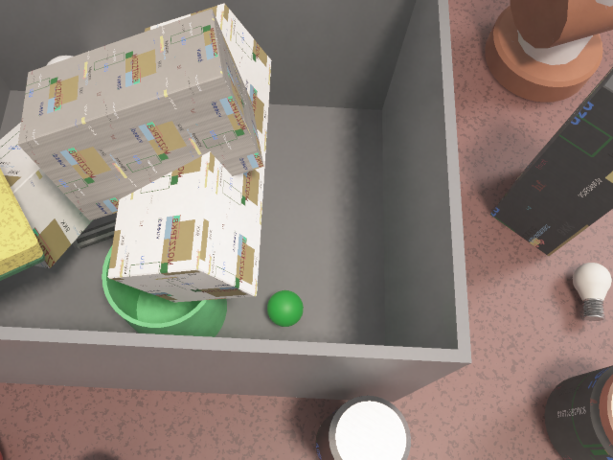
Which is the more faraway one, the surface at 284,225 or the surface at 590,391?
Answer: the surface at 284,225
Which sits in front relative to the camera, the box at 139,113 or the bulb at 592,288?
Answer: the box
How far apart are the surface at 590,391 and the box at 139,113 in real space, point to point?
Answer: around 378 millimetres
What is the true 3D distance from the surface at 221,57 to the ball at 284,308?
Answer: around 238 millimetres
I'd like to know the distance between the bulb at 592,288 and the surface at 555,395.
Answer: around 102 millimetres
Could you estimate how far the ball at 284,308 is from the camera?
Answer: around 512 millimetres
